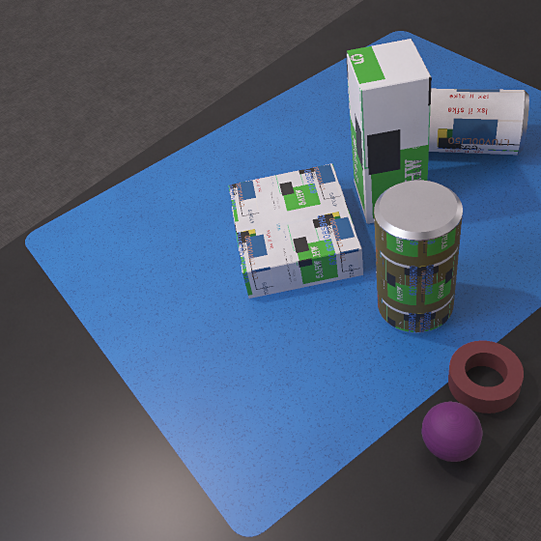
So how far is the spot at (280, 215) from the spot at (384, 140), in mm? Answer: 122
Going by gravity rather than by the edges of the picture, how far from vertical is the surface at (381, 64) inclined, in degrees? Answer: 90
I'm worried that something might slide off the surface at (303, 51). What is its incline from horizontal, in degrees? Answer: 0
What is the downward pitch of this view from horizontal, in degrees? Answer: 47
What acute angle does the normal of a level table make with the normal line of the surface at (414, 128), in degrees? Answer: 90
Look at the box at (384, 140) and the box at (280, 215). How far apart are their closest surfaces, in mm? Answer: 20
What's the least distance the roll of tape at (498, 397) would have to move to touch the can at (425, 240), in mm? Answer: 33
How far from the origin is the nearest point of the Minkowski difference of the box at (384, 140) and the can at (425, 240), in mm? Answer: 80
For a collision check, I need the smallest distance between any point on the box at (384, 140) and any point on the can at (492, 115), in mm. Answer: 15
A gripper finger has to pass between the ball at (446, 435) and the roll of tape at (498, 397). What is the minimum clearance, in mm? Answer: 14
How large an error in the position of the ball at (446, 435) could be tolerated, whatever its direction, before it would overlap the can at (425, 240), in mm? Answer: 82
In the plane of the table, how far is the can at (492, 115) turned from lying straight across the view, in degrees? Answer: 14
